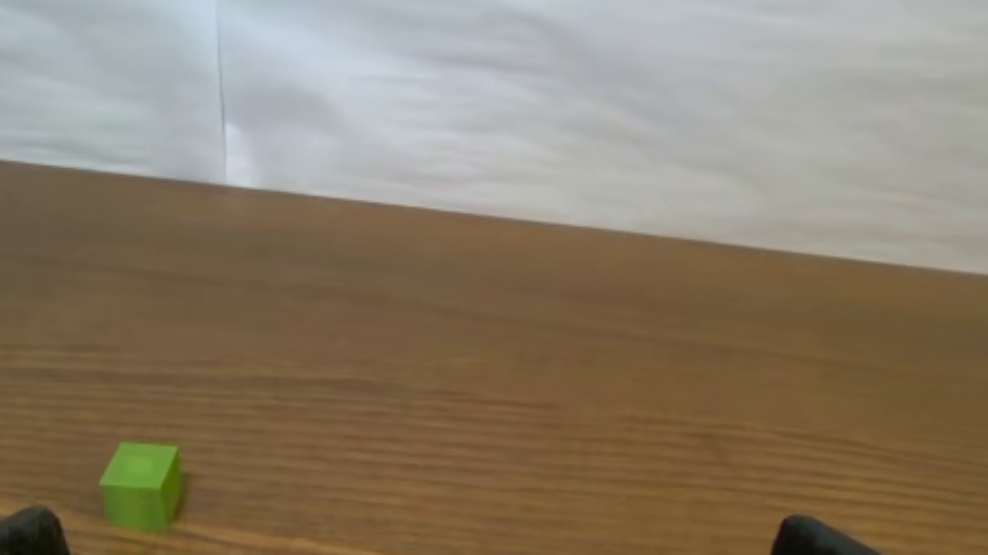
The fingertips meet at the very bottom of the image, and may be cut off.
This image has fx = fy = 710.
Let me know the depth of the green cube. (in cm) 30.6 cm
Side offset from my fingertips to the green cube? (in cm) left by 12.1 cm
